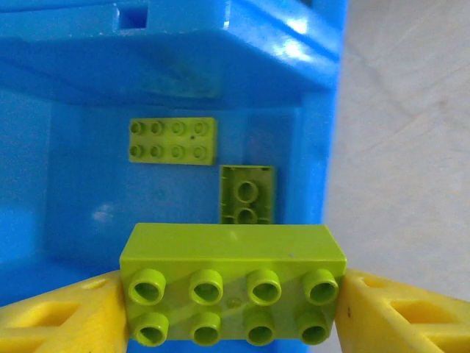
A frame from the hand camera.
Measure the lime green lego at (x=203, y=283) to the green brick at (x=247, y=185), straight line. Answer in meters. 0.099 meters.
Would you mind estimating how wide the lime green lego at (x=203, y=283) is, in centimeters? 3.5 centimeters.
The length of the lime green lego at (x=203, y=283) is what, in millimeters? 60 millimeters.
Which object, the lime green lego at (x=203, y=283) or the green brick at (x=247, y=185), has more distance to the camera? The green brick.
